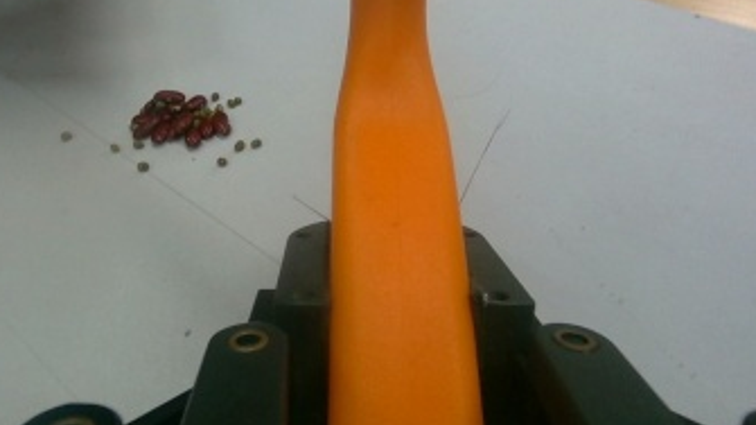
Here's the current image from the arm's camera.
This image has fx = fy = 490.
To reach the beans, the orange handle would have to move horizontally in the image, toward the left.
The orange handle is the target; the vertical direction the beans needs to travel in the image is down.
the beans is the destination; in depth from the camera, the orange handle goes farther
